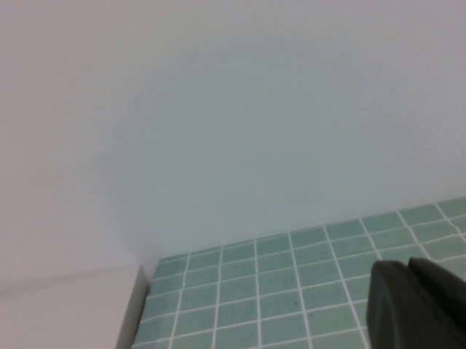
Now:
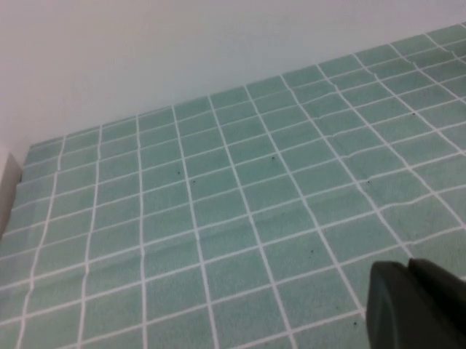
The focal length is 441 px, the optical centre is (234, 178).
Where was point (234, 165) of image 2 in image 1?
[352, 300]
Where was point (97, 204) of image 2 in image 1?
[217, 326]
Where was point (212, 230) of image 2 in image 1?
out of view
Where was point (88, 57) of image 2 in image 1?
[219, 187]
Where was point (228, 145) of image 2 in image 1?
[344, 278]
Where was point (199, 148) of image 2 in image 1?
[315, 278]
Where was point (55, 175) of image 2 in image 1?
[180, 291]
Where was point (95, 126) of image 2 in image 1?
[217, 246]
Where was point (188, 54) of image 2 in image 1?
[307, 187]
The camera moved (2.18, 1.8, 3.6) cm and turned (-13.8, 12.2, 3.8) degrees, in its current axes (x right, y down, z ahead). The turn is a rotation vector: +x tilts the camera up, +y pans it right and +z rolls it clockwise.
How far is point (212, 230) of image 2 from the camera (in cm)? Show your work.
In image 1: out of view, so can't triangulate
Estimated depth ≈ 35.9 cm
